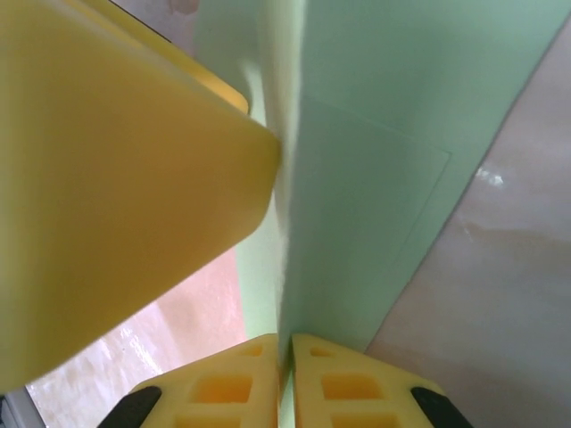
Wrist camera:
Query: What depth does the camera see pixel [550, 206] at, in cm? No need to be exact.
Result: 6 centimeters
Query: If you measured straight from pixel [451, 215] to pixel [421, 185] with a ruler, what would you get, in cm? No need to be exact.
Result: 1 centimeter
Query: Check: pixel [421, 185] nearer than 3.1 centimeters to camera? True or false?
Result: false
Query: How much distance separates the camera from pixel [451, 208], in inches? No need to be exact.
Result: 3 inches
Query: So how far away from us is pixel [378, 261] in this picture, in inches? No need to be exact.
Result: 3 inches
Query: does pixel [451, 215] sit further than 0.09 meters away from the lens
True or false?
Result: false
